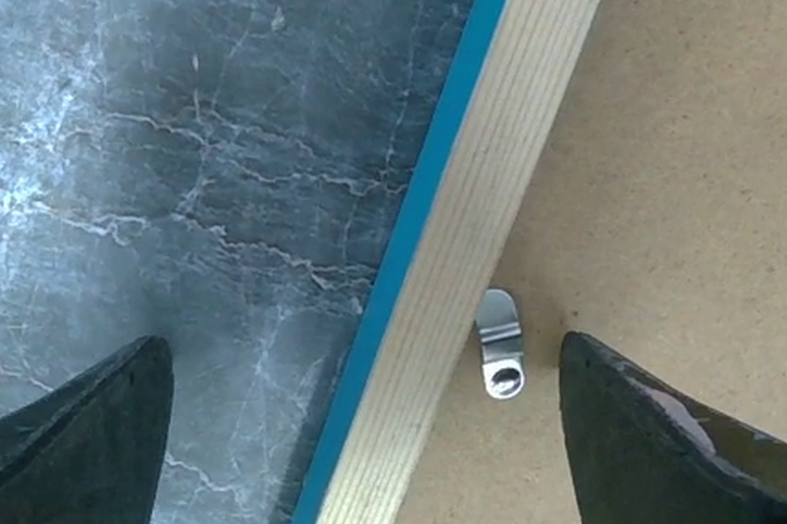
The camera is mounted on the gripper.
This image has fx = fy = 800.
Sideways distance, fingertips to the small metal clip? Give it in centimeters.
Right by 2.7 centimetres
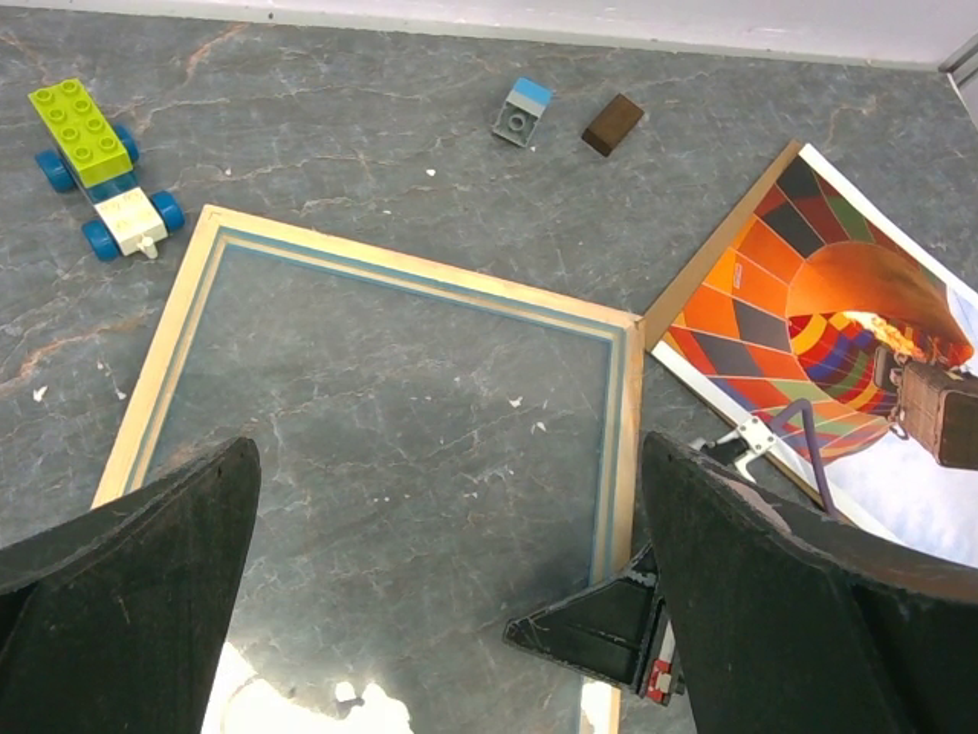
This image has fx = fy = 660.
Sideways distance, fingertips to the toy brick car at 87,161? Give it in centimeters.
Left by 22.4 centimetres
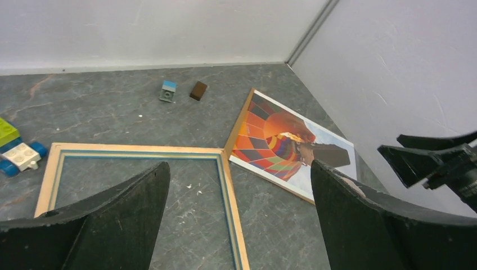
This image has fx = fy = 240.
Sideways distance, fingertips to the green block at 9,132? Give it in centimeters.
Left by 35.7 centimetres
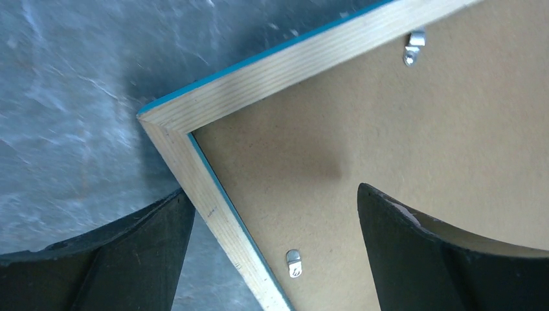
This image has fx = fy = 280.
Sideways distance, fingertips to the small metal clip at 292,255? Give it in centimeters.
Right by 1.0 centimetres
